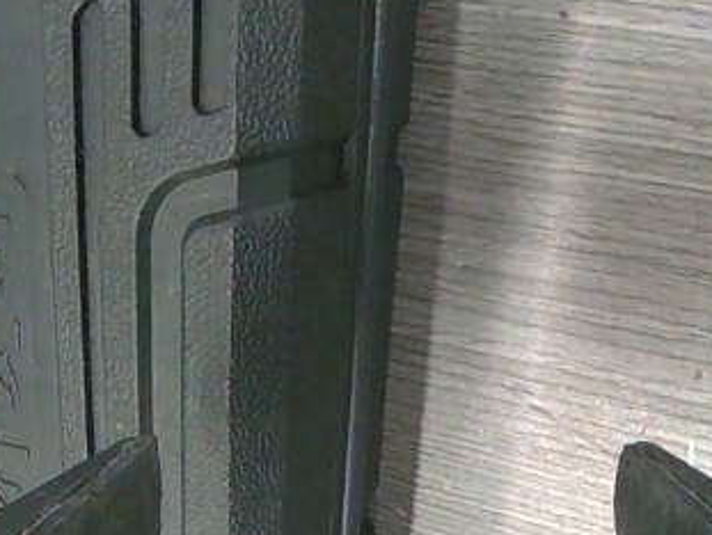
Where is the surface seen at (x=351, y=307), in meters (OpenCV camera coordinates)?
(-0.001, 0.008, 0.177)

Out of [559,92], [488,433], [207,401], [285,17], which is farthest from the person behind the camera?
[488,433]

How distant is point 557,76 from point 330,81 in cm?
6.1

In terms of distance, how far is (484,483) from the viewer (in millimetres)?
220

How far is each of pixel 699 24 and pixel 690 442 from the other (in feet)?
0.294

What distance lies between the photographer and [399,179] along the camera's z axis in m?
0.190

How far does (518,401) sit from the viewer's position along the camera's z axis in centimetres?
21.2

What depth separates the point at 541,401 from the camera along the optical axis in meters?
0.209

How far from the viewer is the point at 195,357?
6.49 inches

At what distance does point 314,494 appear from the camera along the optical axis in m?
0.178

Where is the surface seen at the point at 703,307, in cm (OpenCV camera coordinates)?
(7.5, 0.9, 19.0)

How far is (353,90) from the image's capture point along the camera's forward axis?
6.42 inches

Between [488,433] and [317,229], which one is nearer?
[317,229]

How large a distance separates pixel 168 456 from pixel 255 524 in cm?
2.1

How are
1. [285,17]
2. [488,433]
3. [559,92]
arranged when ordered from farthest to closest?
1. [488,433]
2. [559,92]
3. [285,17]

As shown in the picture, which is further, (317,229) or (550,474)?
(550,474)

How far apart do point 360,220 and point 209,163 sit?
3.3 centimetres

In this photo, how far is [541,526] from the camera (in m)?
0.216

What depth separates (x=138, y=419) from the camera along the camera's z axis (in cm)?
17.3

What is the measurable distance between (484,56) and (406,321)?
0.064 metres

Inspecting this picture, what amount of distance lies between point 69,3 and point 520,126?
0.310 ft

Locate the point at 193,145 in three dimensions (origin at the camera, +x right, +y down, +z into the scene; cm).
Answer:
(-2.7, -2.0, 15.6)

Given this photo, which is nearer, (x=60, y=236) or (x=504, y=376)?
(x=60, y=236)
